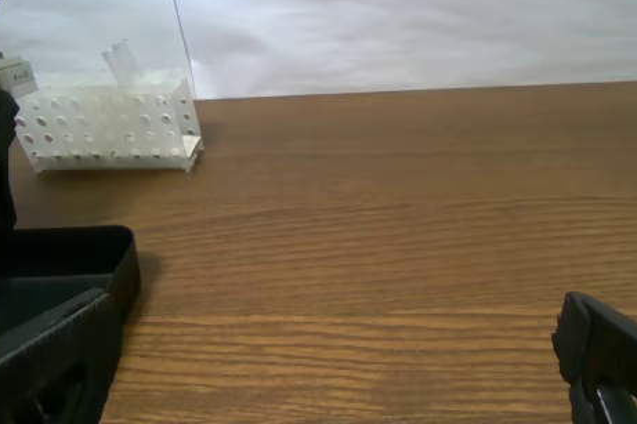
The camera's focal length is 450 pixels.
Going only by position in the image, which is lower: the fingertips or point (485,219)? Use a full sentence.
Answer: The fingertips are lower in the image.
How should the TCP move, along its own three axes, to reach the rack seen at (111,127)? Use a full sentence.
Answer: Move 23.5 cm to the left, 9.7 cm down and 35.0 cm forward.
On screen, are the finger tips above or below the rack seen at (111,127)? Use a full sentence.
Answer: In the frame, the finger tips are below the rack seen at (111,127).
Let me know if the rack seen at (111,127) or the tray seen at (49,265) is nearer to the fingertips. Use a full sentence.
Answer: From the fingertips, the nearer of the rack seen at (111,127) and the tray seen at (49,265) is the tray.
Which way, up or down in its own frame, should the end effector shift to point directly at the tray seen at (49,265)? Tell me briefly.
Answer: Move the gripper down.
